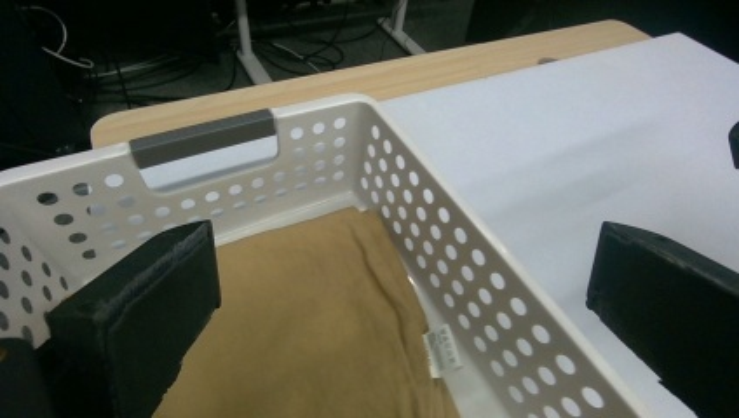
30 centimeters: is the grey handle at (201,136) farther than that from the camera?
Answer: No
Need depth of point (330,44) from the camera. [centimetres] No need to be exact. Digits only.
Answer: 176
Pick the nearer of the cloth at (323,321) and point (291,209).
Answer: cloth at (323,321)
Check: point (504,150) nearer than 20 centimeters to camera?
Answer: No
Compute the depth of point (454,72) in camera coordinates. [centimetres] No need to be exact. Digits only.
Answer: 48
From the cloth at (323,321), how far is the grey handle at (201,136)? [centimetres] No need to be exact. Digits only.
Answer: 12
